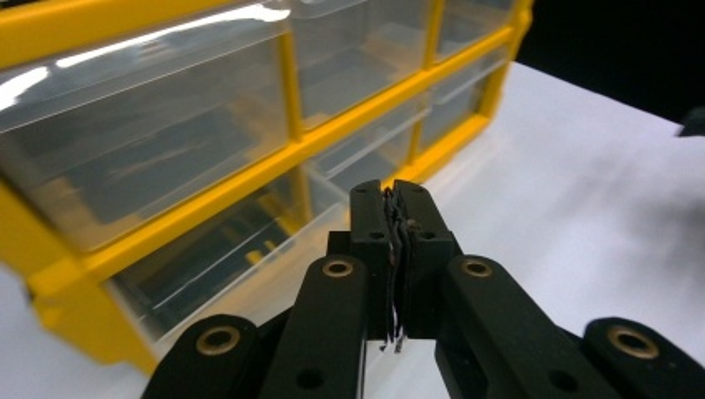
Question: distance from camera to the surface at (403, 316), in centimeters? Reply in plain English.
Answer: That's 8.4cm.

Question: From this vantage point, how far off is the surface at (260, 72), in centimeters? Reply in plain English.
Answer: Roughly 16.6cm from the viewpoint.

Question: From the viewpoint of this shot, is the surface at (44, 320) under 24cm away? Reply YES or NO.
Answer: YES

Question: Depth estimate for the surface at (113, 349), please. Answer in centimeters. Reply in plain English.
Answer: Approximately 17.8cm.

